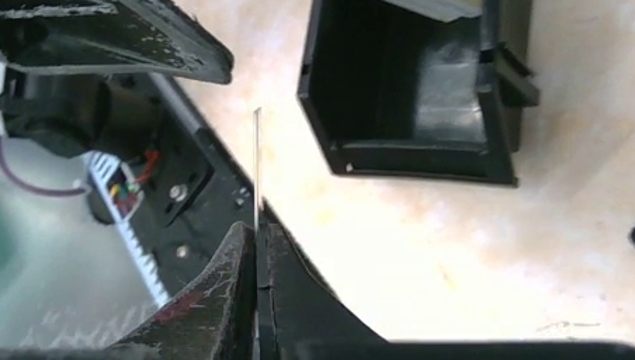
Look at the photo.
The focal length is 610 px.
1. Find the depth of the point at <200, 241>. In mm, please. Just the number.
494
2. quick q: the point at <547, 201> farther from cam than the point at <139, 166>? Answer yes or no.
No
3. Which one is deeper in the image, the point at <247, 116> or the point at <632, 224>?
point at <247, 116>
4. what is distance of the point at <55, 213> to the camera
In mm, please. Just the number.
633
5. i need the depth for the point at <59, 294>
In mm, please. Just the number.
598
